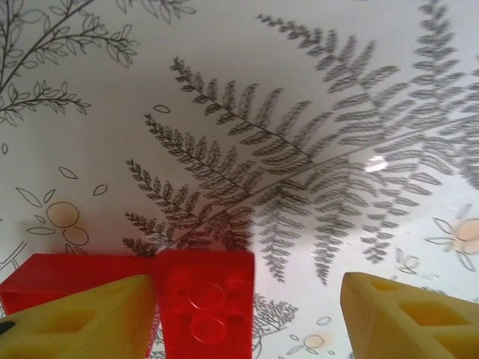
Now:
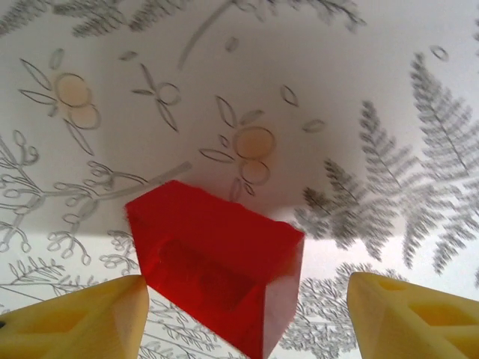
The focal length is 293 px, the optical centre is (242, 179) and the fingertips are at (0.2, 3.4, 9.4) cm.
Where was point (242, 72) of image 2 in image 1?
[24, 165]
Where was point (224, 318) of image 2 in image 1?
out of view
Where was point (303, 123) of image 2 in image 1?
[90, 190]
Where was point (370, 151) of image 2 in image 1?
[155, 197]
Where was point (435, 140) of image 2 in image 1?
[202, 174]
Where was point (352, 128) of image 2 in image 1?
[130, 183]
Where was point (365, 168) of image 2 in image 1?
[160, 211]
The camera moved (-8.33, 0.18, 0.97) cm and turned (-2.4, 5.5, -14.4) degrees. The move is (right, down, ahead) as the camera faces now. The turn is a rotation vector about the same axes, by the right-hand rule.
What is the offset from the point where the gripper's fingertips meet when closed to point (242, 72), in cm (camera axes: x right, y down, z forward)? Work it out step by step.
In image 1: (24, 165)
Lens distortion: small
With the camera's turn undone = (24, 165) rotated by (2.4, -5.5, 14.4) degrees = (-12, 89)
Shift in x = -12 - 242 = -254 px
Pixels from centre = -12 - 242 = -254 px
Depth = (focal length · move right - pixels from centre · move ahead) / shift = (293 · (-8.33) - (-254) · 0.97) / (-254) = (-2440.69 - (-246.38)) / (-254) = -2194.31 / (-254) = 8.6 cm
Right of the camera = (x - centre x) · depth / focal length = (242 - 242) · 8.6 / 293 = 0.0 cm
Down from the camera = (y - centre y) · depth / focal length = (72 - 179) · 8.6 / 293 = -3.1 cm
From the fingertips = (right, down, depth) - fingertips = (0.0, -3.1, 8.6) - (0.2, 3.4, 9.4) = (-0.2, -6.5, -0.8) cm
Would closing now pinch that exact spot? no
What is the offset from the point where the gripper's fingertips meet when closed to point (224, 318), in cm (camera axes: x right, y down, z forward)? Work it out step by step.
In image 1: out of view, so can't triangulate
Estimated depth ≈ 8.4 cm
Right of the camera = (x - centre x) · depth / focal length = (224 - 242) · 8.4 / 293 = -0.5 cm
Down from the camera = (y - centre y) · depth / focal length = (318 - 179) · 8.4 / 293 = 4.0 cm
From the fingertips = (right, down, depth) - fingertips = (-0.5, 4.0, 8.4) - (0.2, 3.4, 9.4) = (-0.7, 0.6, -1.0) cm
Would closing now pinch that exact spot? yes
